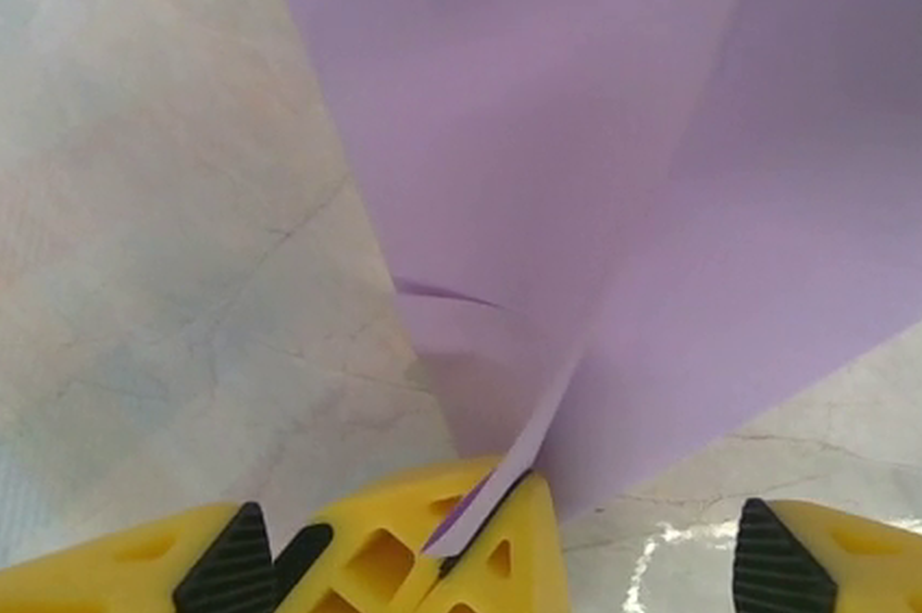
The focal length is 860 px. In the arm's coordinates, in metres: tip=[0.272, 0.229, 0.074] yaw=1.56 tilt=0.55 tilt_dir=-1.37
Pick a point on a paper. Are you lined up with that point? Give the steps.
Paper: at (629, 24)
Spot straight below the gripper: (701, 255)
Offset right in the picture ~ -0.014 m
Offset up in the picture ~ 0.036 m
Picture right, in the arm's axes = (cos(yaw), sin(yaw)) = (cos(1.56), sin(1.56)) = (0.011, 1.000)
Picture up, in the arm's axes = (-sin(yaw), cos(yaw)) = (-1.000, 0.011)
Move = offset right * picture right + offset up * picture up = -0.014 * (0.011, 1.000) + 0.036 * (-1.000, 0.011) = (-0.036, -0.014) m
New position = tip + move = (0.272, 0.229) + (-0.036, -0.014) = (0.236, 0.215) m
Distance to move = sqrt((-0.036)**2 + (-0.014)**2) = 0.039 m
Lined up (within 0.02 m)? 0.039 >= 0.02, so no
